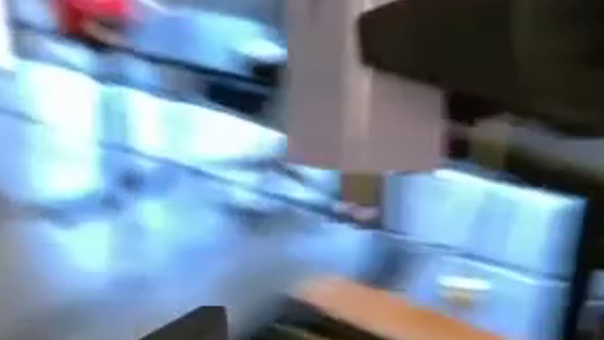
Quick one: depth of the charger block seen at 326,64, in meters?
approx. 0.18 m

How far back from the lens is the spot at pixel 154,49, in meters?
approx. 2.48 m

From the camera, how far is the spot at pixel 260,209, in meters?
approx. 3.25 m

